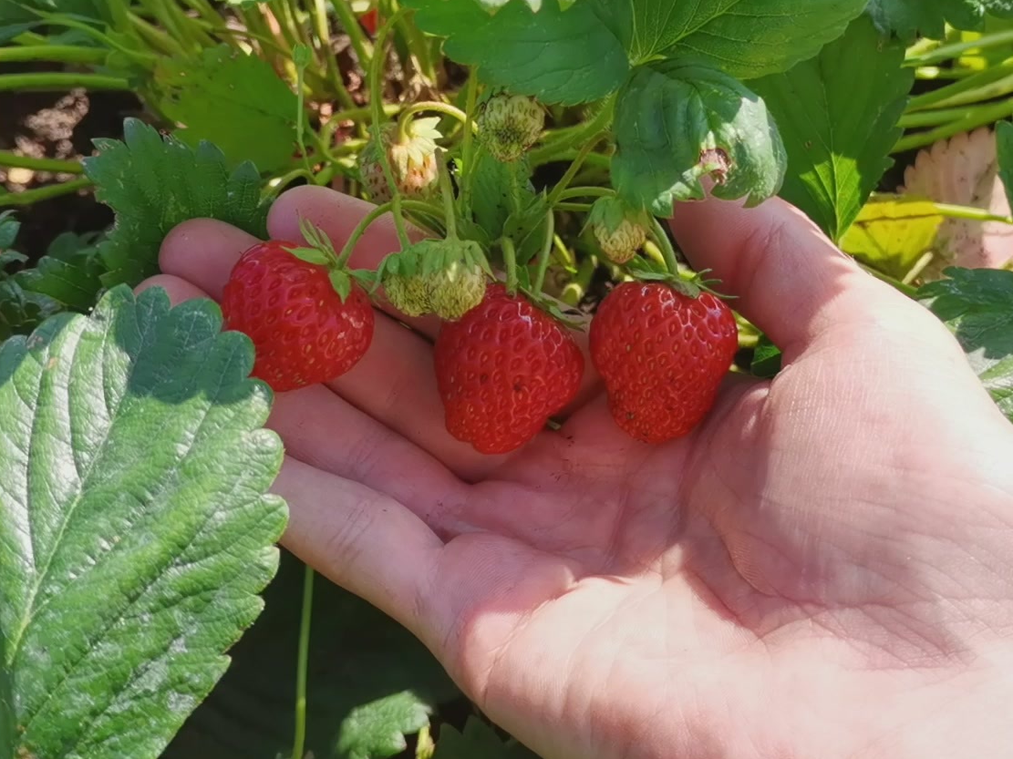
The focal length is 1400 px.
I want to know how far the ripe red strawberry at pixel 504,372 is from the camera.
26.0 centimetres
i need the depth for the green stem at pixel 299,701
27.9 centimetres
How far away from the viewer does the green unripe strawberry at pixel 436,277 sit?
24.7 centimetres
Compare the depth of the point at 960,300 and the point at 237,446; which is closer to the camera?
the point at 237,446
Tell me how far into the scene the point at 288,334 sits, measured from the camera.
25.6 centimetres
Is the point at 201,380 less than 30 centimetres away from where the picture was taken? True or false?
true
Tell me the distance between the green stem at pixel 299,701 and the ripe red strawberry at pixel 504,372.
8.0 centimetres
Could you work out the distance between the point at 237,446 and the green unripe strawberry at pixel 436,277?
4.6 centimetres
